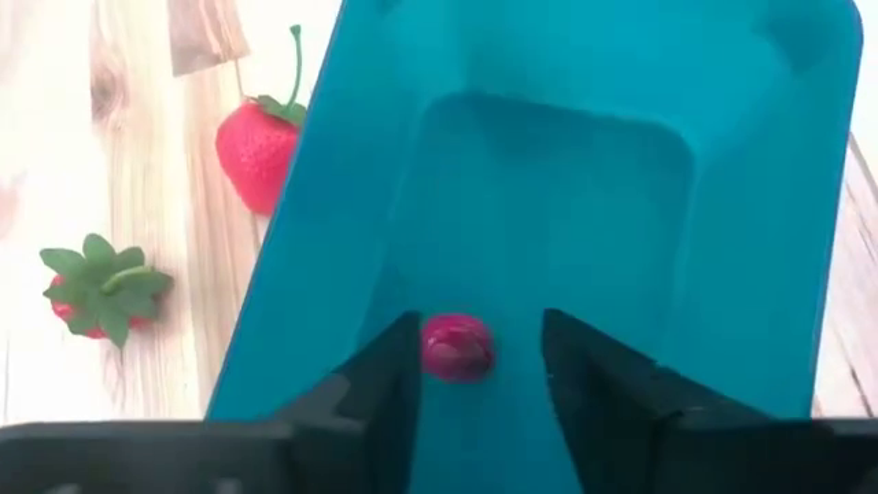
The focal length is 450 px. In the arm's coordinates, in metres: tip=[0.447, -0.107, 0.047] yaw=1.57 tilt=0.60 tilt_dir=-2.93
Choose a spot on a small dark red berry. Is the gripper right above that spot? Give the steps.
Small dark red berry: pixel (457, 347)
Spot straight below the gripper: (489, 332)
Error right in the image: about -0.010 m
Error up in the image: about -0.005 m
Image right, in the arm's axes = (cos(yaw), sin(yaw)) = (cos(1.57), sin(1.57)) = (0.001, 1.000)
Image up, in the arm's axes = (-sin(yaw), cos(yaw)) = (-1.000, 0.001)
Move = error right * image right + error up * image up = -0.010 * (0.001, 1.000) + (-0.005) * (-1.000, 0.001) = (0.005, -0.010) m
Goal = tip + move = (0.447, -0.107) + (0.005, -0.010) = (0.452, -0.117) m
Distance to move = sqrt(0.005^2 + (-0.010)^2) = 0.011 m
Lined up (within 0.02 m)? 0.011 < 0.02, so yes
